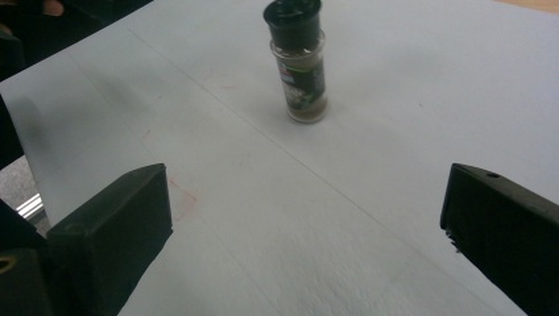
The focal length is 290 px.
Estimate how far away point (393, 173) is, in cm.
22.6
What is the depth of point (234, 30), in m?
0.39
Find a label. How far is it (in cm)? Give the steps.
Position in the image: (303, 80)
Opposite edges: (284, 86), (324, 85)
Span in pixels = √((324 - 284)² + (86 - 85)²) = 40 px
Actual span ≈ 3.3 cm
Distance = focal length · actual span / span in pixels = 290 · 3.3 / 40 = 23.9 cm
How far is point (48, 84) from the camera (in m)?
0.39
